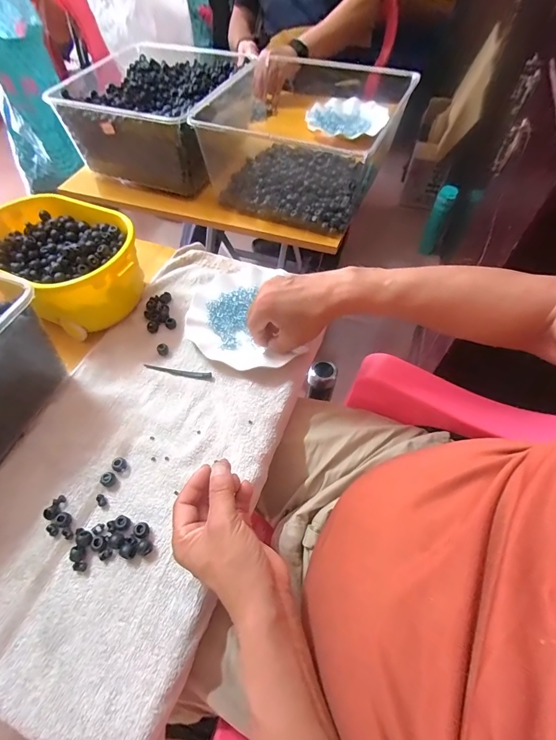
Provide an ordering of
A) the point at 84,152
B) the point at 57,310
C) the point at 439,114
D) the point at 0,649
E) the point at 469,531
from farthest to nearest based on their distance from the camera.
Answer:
1. the point at 439,114
2. the point at 84,152
3. the point at 57,310
4. the point at 0,649
5. the point at 469,531

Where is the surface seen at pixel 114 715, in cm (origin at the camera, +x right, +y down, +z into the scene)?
(-13.4, 28.6, 25.4)

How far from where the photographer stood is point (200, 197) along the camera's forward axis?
69.6cm

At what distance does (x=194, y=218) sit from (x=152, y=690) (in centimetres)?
69.9

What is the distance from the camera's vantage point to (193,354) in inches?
18.97

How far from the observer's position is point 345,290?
40.0 cm

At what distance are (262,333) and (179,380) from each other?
123 mm

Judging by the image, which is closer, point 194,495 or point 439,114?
point 194,495

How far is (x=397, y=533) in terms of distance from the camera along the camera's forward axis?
0.869 feet

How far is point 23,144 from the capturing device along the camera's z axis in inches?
51.45

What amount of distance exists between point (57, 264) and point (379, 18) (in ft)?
3.561

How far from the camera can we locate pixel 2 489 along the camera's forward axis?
36.3 centimetres

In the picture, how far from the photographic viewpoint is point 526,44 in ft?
3.354

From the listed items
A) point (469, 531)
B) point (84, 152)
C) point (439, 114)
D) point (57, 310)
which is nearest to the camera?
point (469, 531)

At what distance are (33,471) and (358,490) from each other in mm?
361

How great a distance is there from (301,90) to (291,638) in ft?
3.797

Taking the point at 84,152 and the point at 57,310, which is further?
the point at 84,152

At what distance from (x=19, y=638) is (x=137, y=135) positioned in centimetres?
82.7

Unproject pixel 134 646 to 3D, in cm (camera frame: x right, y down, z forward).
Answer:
(-12.9, 24.9, 28.3)

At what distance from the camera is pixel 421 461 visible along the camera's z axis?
0.331 meters

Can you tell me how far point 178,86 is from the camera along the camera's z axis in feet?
2.502

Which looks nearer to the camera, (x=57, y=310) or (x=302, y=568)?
(x=302, y=568)

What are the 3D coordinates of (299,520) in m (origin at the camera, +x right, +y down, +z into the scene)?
(0.025, 0.179, 0.400)
